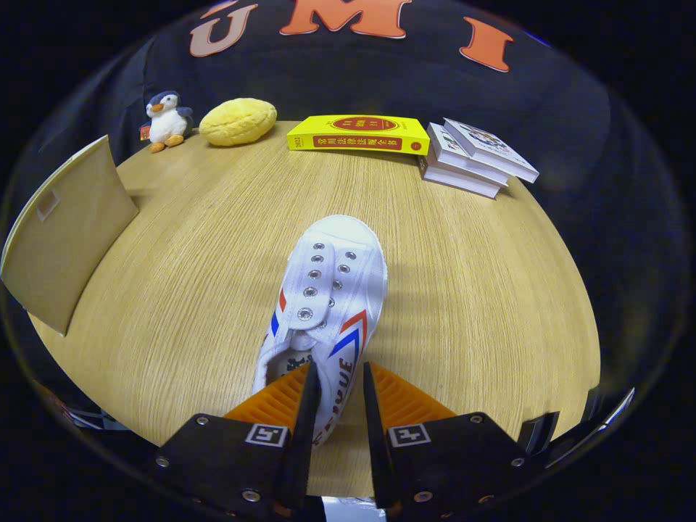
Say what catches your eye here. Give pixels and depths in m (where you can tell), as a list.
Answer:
- wooden table [485, 304]: 0.236 m
- toy penguin [167, 119]
- white canvas shoe [327, 289]: 0.157 m
- yellow bun-shaped cushion [238, 121]: 0.354 m
- tan storage box [69, 232]
- yellow book [359, 135]: 0.373 m

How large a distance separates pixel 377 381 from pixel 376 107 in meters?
0.71

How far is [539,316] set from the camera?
0.762 ft

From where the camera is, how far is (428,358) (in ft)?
0.63

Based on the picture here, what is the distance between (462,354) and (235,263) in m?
0.26

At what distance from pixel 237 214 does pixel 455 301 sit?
29.1 centimetres

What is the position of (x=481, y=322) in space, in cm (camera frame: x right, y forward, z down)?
(14.5, 22.0, 7.5)

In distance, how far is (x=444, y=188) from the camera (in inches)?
15.05

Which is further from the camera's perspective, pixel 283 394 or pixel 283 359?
pixel 283 359

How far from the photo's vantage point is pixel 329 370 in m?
0.13

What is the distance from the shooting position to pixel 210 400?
0.459 feet

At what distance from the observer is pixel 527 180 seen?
1.117 feet

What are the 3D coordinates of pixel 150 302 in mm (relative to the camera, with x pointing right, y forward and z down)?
(-209, 184, 48)

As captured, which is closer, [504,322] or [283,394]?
[283,394]

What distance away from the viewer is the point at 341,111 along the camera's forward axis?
1.840 feet

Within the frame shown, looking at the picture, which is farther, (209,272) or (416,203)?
(416,203)

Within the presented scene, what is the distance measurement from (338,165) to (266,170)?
125mm

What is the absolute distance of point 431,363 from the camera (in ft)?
0.62
